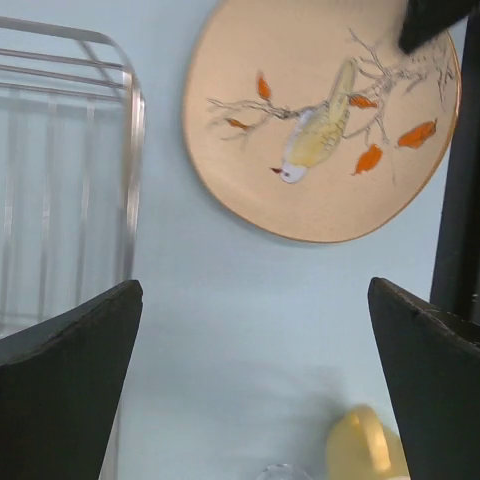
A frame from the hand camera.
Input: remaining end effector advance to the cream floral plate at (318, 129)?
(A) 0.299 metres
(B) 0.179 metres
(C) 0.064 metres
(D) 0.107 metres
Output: (B) 0.179 metres
